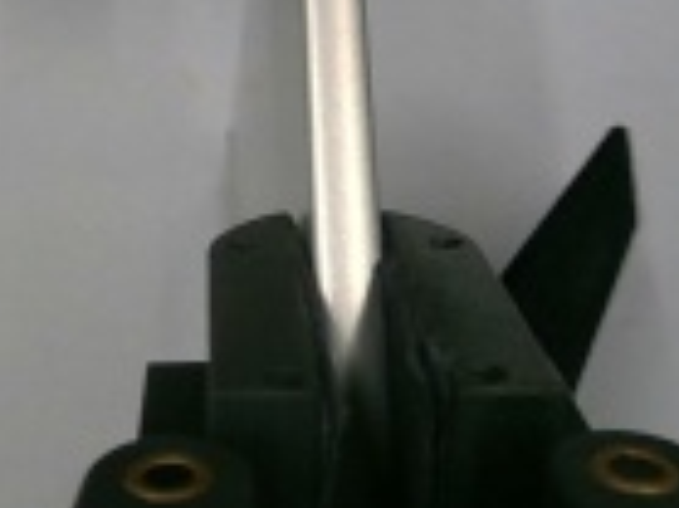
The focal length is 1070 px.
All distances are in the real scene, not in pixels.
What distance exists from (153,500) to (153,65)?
21.6 centimetres

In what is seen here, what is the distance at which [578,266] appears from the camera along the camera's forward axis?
0.256m

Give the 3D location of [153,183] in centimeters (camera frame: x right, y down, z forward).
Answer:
(-4.7, -1.8, 26.1)

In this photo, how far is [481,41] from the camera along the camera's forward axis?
0.276 m

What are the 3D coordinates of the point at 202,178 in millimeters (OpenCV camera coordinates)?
(-34, -19, 261)

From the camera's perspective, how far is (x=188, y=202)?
260 mm

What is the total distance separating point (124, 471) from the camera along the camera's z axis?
70mm

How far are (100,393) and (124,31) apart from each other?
3.75 inches

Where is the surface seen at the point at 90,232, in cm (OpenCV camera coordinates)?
(-6.2, -0.5, 25.6)

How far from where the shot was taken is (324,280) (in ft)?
0.314

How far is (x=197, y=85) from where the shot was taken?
10.58 inches

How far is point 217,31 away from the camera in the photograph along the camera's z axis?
0.899ft

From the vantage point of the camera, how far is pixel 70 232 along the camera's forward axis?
256mm

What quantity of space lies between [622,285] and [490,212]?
35mm

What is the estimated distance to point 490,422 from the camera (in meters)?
0.077
